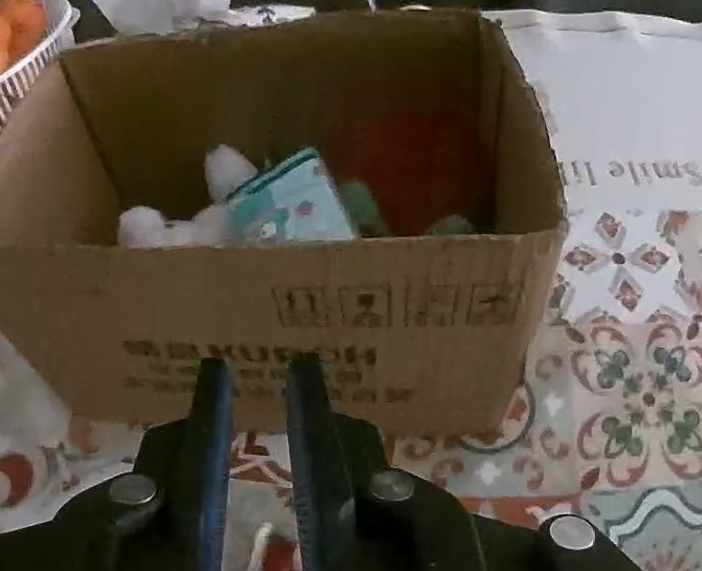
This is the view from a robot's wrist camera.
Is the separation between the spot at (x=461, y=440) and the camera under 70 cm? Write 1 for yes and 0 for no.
1

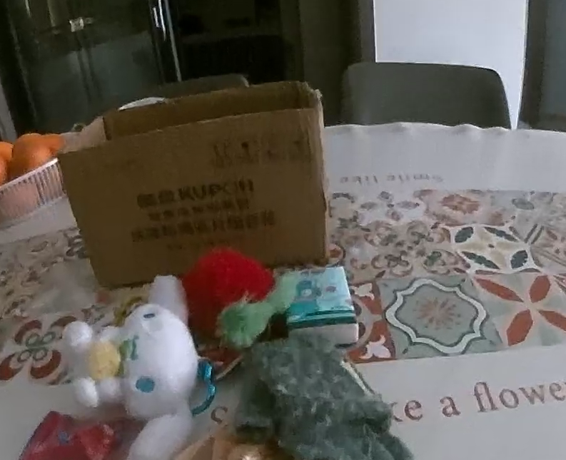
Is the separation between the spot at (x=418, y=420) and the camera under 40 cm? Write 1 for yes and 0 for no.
1

